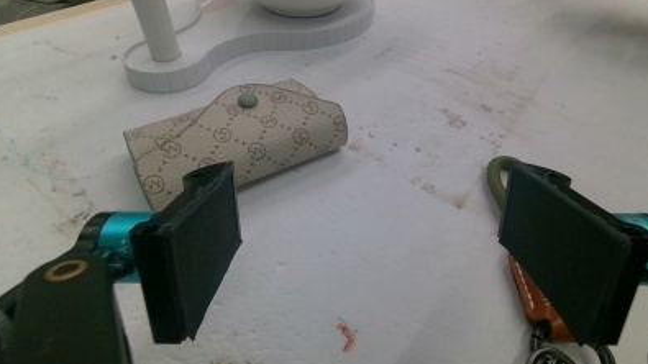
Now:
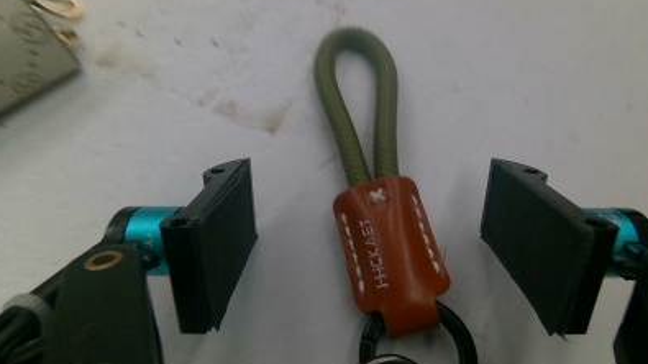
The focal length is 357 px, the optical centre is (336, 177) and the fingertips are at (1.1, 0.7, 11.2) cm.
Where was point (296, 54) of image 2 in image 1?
[470, 165]
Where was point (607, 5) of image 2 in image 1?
out of view
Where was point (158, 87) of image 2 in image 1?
[385, 168]
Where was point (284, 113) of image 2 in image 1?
[466, 198]
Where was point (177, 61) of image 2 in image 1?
[396, 155]
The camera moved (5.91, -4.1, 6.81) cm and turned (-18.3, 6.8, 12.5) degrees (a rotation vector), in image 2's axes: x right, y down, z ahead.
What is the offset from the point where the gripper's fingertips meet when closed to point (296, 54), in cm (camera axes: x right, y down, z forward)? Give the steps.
Match in image 1: (470, 165)
Lens distortion: small
Corrected for the turn = (470, 165) rotated by (18.3, -6.8, -12.5) degrees = (413, 23)
Disparity in x = 413 - 296 = 117 px
Pixels from centre = 413 - 336 = 77 px
Depth = (focal length * move right - pixels from centre * move ahead) / disparity = (357 * 5.91 - 77 * 6.81) / 117 = (2109.87 - 524.37) / 117 = 1585.5 / 117 = 13.6 cm
Right of the camera = (x - centre x) * depth / focal length = (296 - 336) * 13.6 / 357 = -1.5 cm
Down from the camera = (y - centre y) * depth / focal length = (54 - 177) * 13.6 / 357 = -4.7 cm
From the fingertips = (right, down, depth) - fingertips = (-1.5, -4.7, 13.6) - (1.1, 0.7, 11.2) = (-2.6, -5.4, 2.4) cm
Between the fingers? no
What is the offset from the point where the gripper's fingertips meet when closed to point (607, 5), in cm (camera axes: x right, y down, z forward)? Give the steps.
Match in image 1: out of view, so can't triangulate
Depth by eye: about 15.2 cm
Right of the camera: about 11.7 cm
Down from the camera: about -7.4 cm
From the fingertips = (right, down, depth) - fingertips = (11.7, -7.4, 15.2) - (1.1, 0.7, 11.2) = (10.6, -8.1, 4.0) cm
Between the fingers? no
